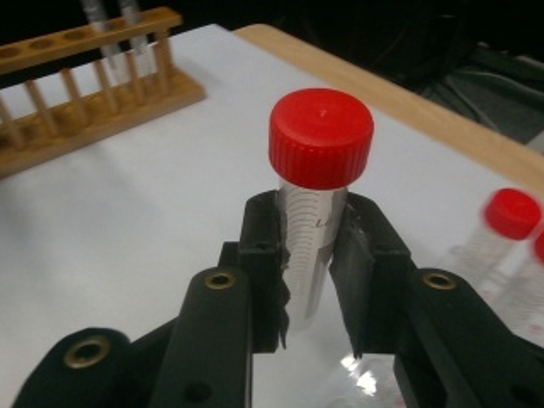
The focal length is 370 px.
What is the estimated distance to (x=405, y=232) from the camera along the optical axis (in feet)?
0.984

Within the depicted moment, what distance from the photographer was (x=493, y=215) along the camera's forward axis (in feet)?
0.494

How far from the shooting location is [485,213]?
0.510 feet

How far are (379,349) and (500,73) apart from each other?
2.043 metres

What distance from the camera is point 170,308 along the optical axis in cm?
25.2

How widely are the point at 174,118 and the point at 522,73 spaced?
1.912 m

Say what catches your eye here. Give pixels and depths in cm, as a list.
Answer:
- red-capped tube [317,196]: 7.1 cm

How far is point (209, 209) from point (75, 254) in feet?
0.356

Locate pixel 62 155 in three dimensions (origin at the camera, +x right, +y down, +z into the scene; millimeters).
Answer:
(-206, -48, 361)

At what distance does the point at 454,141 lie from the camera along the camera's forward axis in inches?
16.32

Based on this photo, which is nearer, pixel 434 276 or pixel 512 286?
pixel 434 276

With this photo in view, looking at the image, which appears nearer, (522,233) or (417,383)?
(417,383)

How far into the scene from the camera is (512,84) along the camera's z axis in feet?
5.494

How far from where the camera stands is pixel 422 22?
135.9 cm

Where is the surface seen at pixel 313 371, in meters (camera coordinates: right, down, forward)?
(0.025, 0.102, 0.225)

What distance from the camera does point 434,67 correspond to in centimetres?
155.7

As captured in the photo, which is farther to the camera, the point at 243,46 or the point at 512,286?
the point at 243,46

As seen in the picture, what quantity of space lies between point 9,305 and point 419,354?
0.280m
